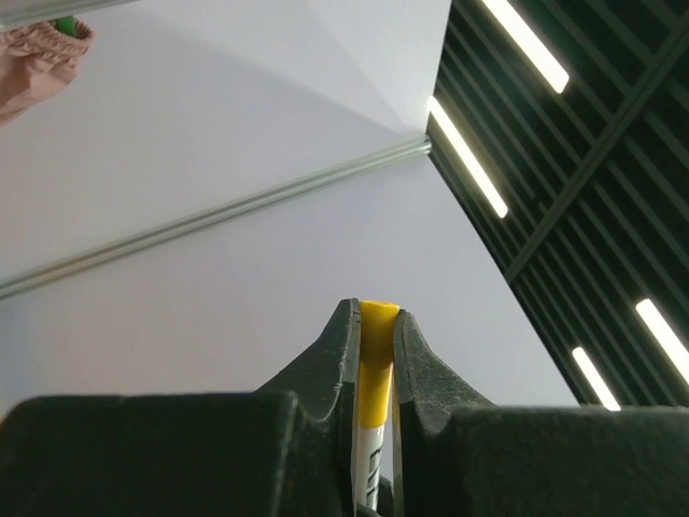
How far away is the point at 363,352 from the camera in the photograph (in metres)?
0.126

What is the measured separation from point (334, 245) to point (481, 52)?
260.8cm

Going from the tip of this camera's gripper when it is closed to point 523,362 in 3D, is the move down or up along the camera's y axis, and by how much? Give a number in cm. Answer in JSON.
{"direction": "down", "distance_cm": 18.0}

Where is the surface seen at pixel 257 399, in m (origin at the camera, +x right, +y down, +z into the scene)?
(-0.006, 0.010, 0.035)

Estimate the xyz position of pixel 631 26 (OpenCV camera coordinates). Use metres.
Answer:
(1.316, -1.066, 2.024)

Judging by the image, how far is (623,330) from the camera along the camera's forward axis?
2.593m

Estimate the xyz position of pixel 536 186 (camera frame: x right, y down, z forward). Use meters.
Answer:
(1.233, -0.459, 2.891)

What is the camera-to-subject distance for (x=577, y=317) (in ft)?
9.541

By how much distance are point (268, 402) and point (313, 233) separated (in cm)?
96.6

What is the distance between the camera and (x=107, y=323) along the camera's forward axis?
0.922 metres

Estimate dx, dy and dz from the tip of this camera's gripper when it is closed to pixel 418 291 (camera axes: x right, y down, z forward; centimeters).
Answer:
(14.0, 4.7, 78.9)

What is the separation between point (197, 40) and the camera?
664mm

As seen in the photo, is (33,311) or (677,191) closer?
(33,311)

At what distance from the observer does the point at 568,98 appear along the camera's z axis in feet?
8.055

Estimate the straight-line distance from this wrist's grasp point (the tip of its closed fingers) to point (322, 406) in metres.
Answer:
0.078

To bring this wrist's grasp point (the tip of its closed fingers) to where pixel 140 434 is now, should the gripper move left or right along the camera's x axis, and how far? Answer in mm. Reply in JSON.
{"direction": "left", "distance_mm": 25}

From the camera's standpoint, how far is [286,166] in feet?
3.197

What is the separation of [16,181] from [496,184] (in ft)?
9.868

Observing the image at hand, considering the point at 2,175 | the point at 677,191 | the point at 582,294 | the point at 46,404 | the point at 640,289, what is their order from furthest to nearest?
the point at 582,294 > the point at 640,289 > the point at 677,191 > the point at 2,175 > the point at 46,404

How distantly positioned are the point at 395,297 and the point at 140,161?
1.717 feet

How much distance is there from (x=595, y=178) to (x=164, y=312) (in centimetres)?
239.9

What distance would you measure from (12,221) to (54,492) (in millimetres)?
947

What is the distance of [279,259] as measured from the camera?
97.6 centimetres

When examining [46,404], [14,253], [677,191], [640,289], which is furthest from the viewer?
[640,289]

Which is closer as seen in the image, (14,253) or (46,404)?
(46,404)

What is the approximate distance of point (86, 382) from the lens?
0.874m

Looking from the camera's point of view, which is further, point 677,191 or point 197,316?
point 677,191
